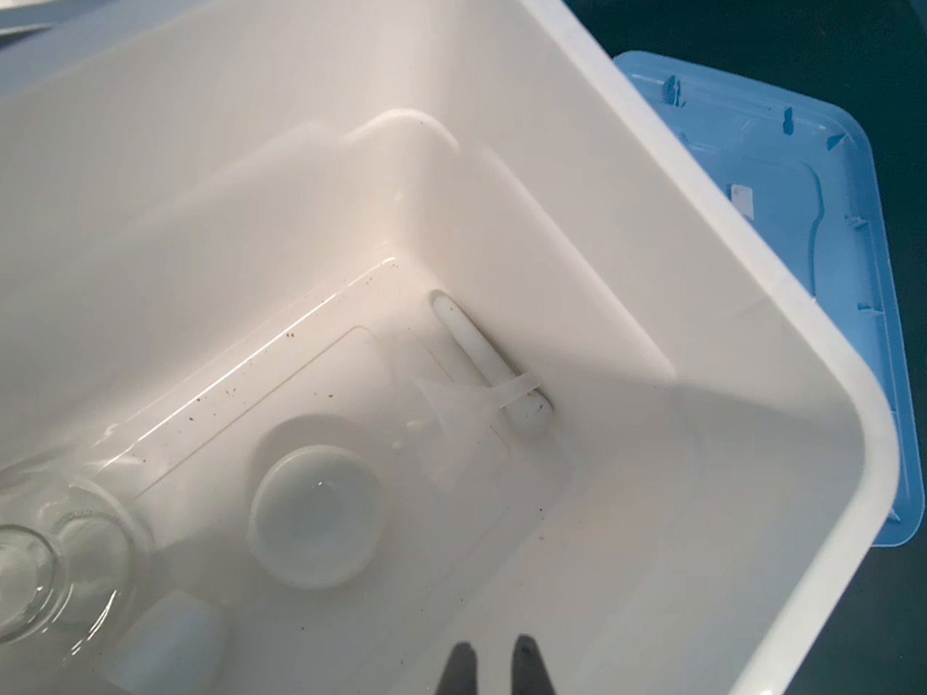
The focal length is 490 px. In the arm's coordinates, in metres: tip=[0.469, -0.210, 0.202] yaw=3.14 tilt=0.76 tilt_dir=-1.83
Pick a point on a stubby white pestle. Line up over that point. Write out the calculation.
Stubby white pestle: pixel (483, 360)
Going straight down, the gripper lands at: (406, 575)
Offset right in the picture ≈ 0.041 m
Offset up in the picture ≈ 0.112 m
Picture right, in the arm's axes = (cos(yaw), sin(yaw)) = (cos(3.14), sin(3.14)) = (-1.000, 0.002)
Picture up, in the arm's axes = (-sin(yaw), cos(yaw)) = (-0.002, -1.000)
Move = offset right · picture right + offset up · picture up = 0.041 · (-1.000, 0.002) + 0.112 · (-0.002, -1.000) = (-0.041, -0.112) m
New position = tip + move = (0.469, -0.210) + (-0.041, -0.112) = (0.428, -0.322) m
Length of the move = √((-0.041)² + (-0.112)²) = 0.119 m
Already lined up (within 0.02 m)? 0.119 ≥ 0.02, so no
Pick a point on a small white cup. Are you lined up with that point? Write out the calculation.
Small white cup: pixel (166, 647)
Going straight down, the gripper lands at: (406, 575)
Offset right in the picture ≈ -0.106 m
Offset up in the picture ≈ -0.023 m
Picture right, in the arm's axes = (cos(yaw), sin(yaw)) = (cos(3.14), sin(3.14)) = (-1.000, 0.002)
Picture up, in the arm's axes = (-sin(yaw), cos(yaw)) = (-0.002, -1.000)
Move = offset right · picture right + offset up · picture up = -0.106 · (-1.000, 0.002) + (-0.023) · (-0.002, -1.000) = (0.106, 0.023) m
New position = tip + move = (0.469, -0.210) + (0.106, 0.023) = (0.575, -0.187) m
Length of the move = √(0.106² + 0.023²) = 0.108 m
Lined up (within 0.02 m)? 0.108 ≥ 0.02, so no
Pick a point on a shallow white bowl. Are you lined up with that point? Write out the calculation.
Shallow white bowl: pixel (315, 512)
Going straight down, the gripper lands at: (406, 575)
Offset right in the picture ≈ -0.048 m
Offset up in the picture ≈ 0.031 m
Picture right, in the arm's axes = (cos(yaw), sin(yaw)) = (cos(3.14), sin(3.14)) = (-1.000, 0.002)
Picture up, in the arm's axes = (-sin(yaw), cos(yaw)) = (-0.002, -1.000)
Move = offset right · picture right + offset up · picture up = -0.048 · (-1.000, 0.002) + 0.031 · (-0.002, -1.000) = (0.048, -0.031) m
New position = tip + move = (0.469, -0.210) + (0.048, -0.031) = (0.517, -0.241) m
Length of the move = √(0.048² + (-0.031)²) = 0.057 m
Lined up (within 0.02 m)? 0.057 ≥ 0.02, so no
